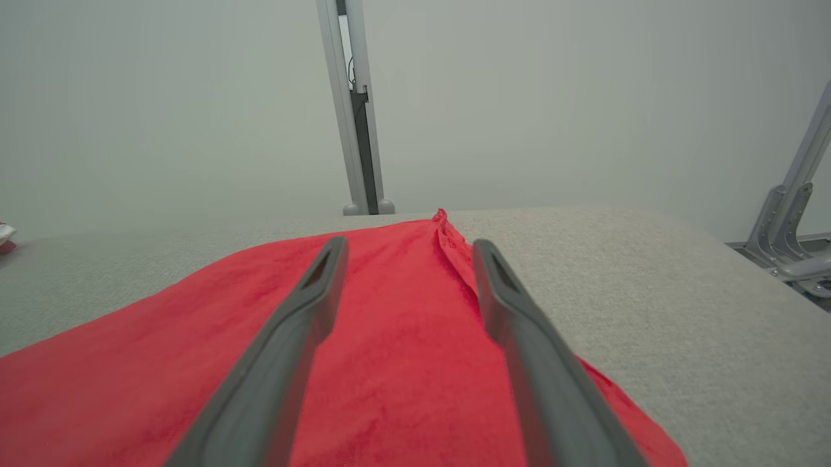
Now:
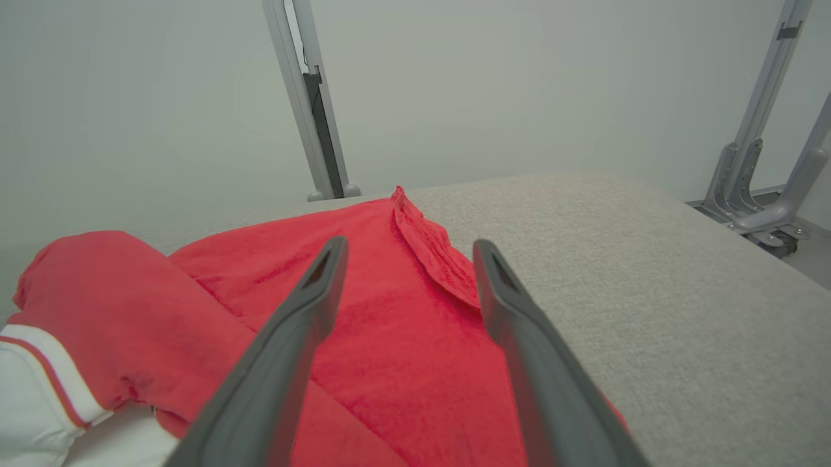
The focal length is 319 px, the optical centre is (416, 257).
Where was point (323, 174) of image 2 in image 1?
[361, 190]
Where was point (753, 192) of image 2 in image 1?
[800, 237]
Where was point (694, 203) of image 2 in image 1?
[736, 245]
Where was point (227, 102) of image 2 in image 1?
[278, 115]
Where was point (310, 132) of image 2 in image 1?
[352, 149]
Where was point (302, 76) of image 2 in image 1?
[349, 93]
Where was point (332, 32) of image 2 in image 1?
[383, 56]
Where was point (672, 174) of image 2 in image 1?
[714, 213]
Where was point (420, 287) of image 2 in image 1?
[462, 314]
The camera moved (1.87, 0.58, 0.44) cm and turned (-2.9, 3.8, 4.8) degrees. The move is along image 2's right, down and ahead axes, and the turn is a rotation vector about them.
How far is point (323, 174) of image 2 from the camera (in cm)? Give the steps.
Same point in image 1: (361, 190)
Lens distortion: small
Corrected for the turn = (361, 190) rotated by (2.9, -3.8, -4.8) degrees = (332, 178)
Shift in x = 332 - 323 = 9 px, too small to triangulate
Depth ≈ 73.8 cm
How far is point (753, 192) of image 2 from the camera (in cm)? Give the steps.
Same point in image 1: (800, 237)
Lens distortion: too large to triangulate
Depth ≈ 84.3 cm
